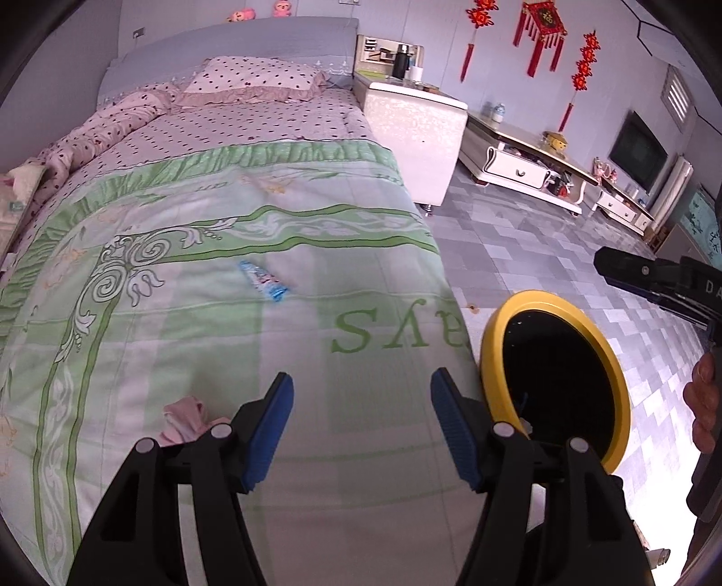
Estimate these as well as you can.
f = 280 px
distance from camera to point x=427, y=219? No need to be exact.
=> Approx. 131 cm.
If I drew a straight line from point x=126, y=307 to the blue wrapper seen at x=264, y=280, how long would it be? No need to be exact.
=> Approx. 20 cm.
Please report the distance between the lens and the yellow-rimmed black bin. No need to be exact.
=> Approx. 26 cm.
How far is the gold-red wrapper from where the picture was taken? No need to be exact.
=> Gold-red wrapper not visible.
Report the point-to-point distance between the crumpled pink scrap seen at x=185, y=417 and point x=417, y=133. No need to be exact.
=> Approx. 124 cm.
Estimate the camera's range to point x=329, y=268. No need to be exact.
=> Approx. 33 cm.
